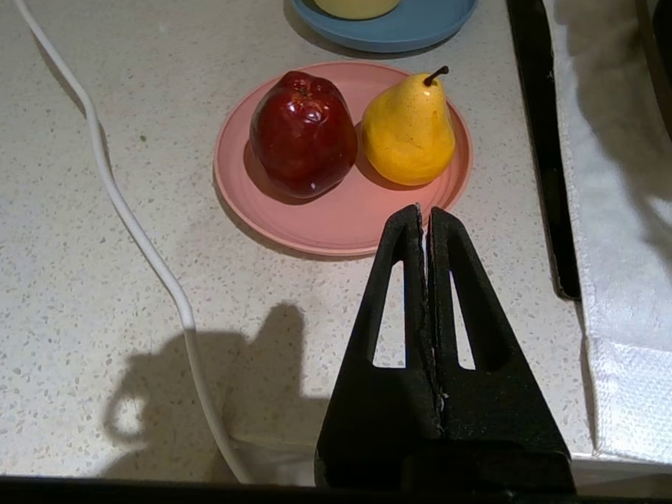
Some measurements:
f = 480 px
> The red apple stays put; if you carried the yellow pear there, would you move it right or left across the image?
left
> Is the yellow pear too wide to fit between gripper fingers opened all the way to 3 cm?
Yes.
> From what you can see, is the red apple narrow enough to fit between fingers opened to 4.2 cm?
No.
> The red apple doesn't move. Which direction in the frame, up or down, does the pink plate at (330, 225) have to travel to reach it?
up
